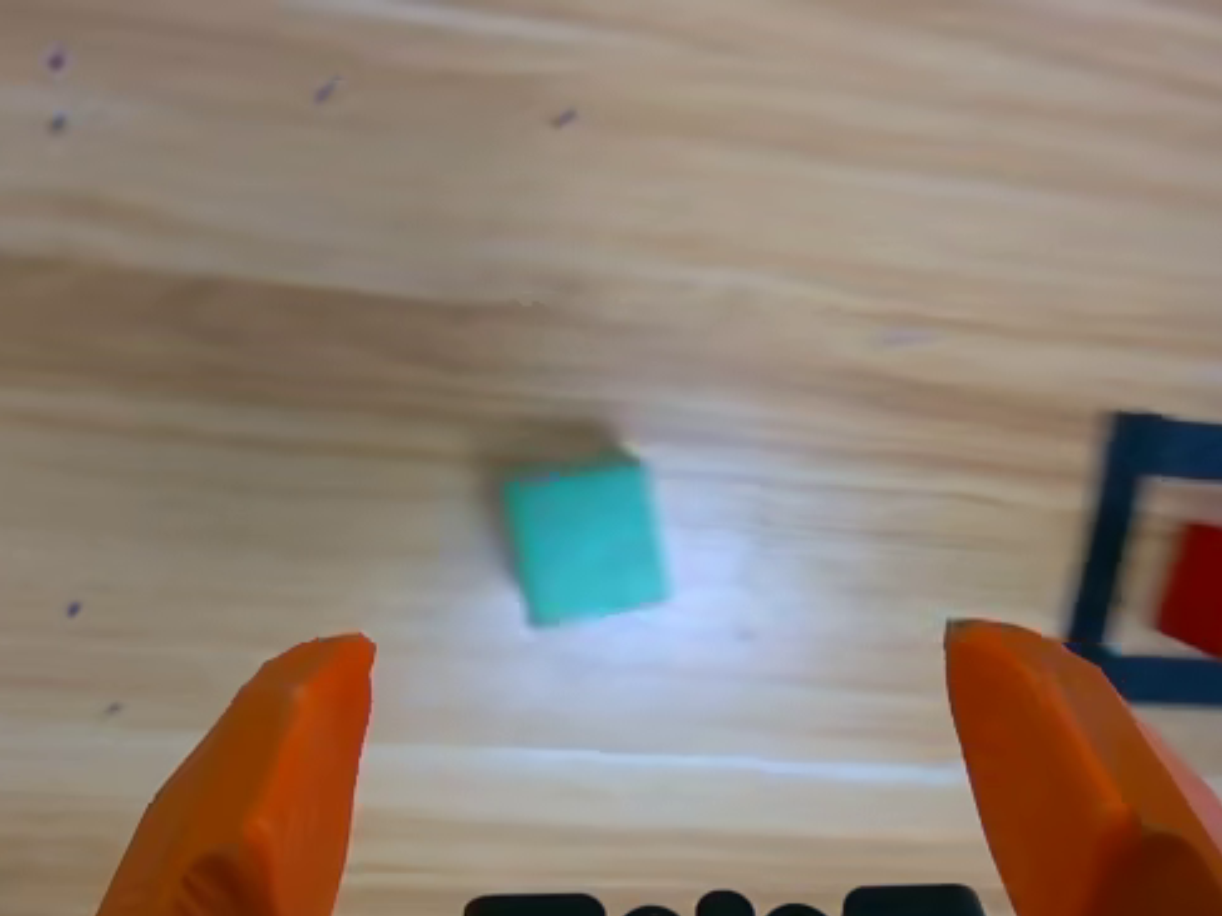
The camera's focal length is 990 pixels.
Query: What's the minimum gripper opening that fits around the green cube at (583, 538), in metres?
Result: approximately 0.042 m
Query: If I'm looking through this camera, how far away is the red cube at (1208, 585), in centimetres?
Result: approximately 32.4 cm
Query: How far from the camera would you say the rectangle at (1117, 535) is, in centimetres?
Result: approximately 33.7 cm
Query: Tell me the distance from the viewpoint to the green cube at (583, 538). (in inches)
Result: approximately 10.7 in
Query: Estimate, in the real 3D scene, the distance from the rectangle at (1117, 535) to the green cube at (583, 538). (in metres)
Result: approximately 0.194 m
